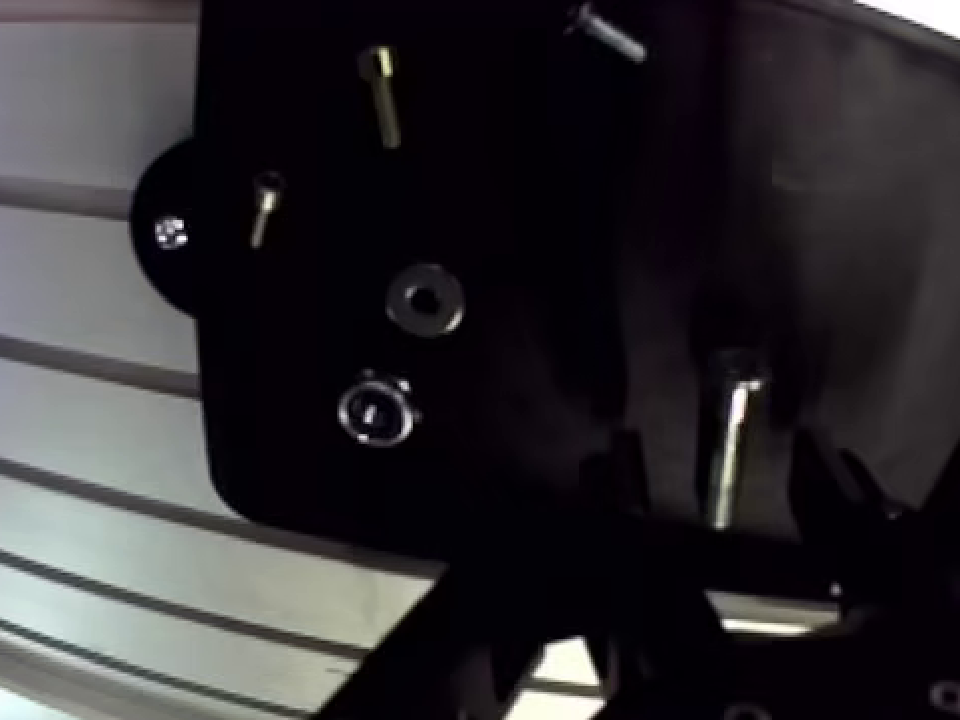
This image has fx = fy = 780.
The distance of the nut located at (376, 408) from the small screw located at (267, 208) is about 5 cm.
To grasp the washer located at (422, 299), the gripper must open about 2 cm.
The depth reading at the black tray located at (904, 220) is 16 cm.
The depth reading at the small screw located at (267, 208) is 15 cm.
